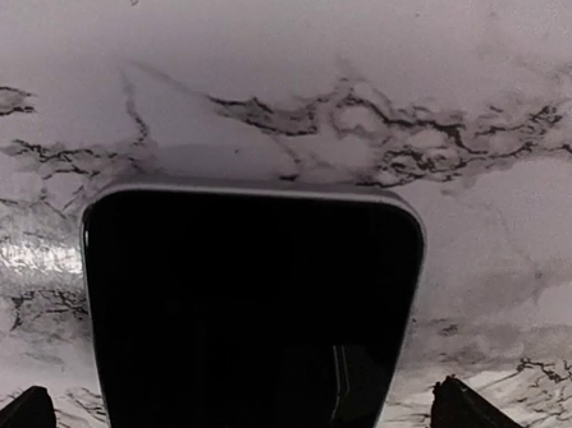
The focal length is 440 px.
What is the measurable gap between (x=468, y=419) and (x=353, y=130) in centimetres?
6.6

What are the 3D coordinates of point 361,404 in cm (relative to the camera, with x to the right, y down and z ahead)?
(2.0, 4.9, 10.7)

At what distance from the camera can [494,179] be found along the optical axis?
9.7cm

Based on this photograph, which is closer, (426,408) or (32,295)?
(32,295)

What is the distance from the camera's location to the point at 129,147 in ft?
0.282

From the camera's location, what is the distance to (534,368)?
0.121 m

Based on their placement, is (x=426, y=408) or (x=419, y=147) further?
(x=426, y=408)

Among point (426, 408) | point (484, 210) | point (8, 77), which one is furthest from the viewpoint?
point (426, 408)

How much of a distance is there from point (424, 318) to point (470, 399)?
2.7 centimetres

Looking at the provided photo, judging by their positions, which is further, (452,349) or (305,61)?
(452,349)

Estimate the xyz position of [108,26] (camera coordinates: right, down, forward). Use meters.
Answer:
(-0.035, -0.037, 0.077)

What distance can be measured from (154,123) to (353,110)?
41mm

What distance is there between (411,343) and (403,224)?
39mm

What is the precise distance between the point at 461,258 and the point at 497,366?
4.3 cm

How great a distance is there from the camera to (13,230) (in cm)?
8.9

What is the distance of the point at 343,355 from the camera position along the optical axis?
0.327 feet

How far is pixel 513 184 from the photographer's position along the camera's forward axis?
3.85 inches

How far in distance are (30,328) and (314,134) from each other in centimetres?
8.6

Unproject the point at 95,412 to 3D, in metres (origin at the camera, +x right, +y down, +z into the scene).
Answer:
(-0.053, 0.058, 0.110)

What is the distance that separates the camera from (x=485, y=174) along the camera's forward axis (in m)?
0.096

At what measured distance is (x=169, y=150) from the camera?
0.087 meters

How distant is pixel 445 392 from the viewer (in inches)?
3.76

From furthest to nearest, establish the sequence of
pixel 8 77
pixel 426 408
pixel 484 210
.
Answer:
pixel 426 408 > pixel 484 210 > pixel 8 77
